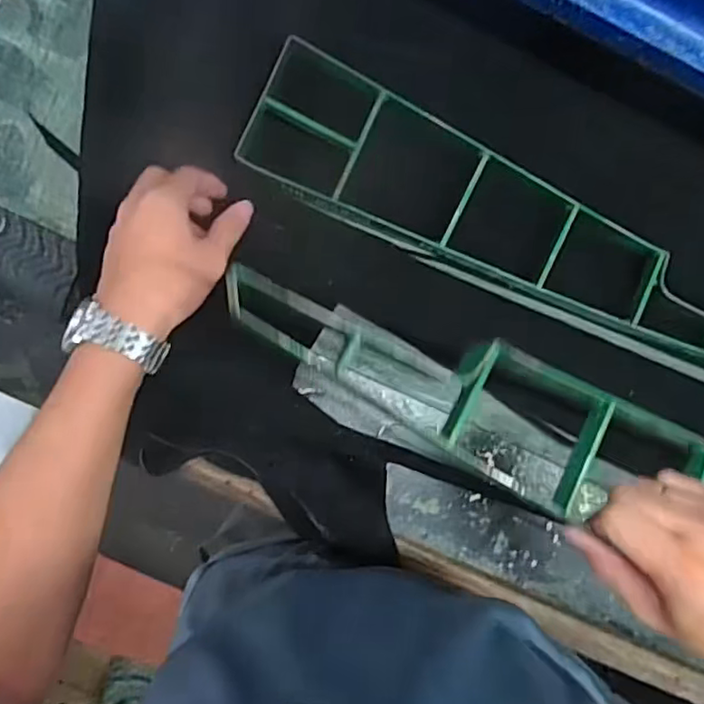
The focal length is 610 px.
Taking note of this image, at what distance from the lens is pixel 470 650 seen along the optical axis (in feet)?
1.05

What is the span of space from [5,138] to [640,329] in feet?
1.75

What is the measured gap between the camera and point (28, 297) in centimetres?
49.5

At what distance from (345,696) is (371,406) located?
29.4 cm

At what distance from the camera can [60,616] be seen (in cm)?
36.1

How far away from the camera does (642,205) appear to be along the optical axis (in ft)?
1.81

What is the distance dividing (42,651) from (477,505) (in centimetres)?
35.3

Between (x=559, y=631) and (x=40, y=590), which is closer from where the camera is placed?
(x=40, y=590)

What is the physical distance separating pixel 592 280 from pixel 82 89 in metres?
0.44

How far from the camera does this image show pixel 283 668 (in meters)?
0.28

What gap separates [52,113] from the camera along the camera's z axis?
483mm

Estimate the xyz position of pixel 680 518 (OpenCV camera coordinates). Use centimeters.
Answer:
(18.4, 9.4, 34.2)

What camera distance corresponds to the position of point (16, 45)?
1.582ft

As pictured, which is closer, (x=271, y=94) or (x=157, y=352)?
(x=157, y=352)

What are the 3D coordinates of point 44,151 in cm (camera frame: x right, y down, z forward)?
(-24.5, -16.0, 48.4)

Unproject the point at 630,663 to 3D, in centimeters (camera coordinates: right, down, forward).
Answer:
(24.9, 27.9, 54.4)

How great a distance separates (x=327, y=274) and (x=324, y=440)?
139 millimetres

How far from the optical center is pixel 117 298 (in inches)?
15.36

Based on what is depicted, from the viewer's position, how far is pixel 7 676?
1.097 ft

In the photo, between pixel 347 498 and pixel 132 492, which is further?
pixel 132 492

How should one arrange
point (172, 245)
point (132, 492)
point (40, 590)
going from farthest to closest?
1. point (132, 492)
2. point (172, 245)
3. point (40, 590)

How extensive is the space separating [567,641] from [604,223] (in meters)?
0.35

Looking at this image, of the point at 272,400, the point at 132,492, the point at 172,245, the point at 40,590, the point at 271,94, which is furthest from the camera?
the point at 132,492
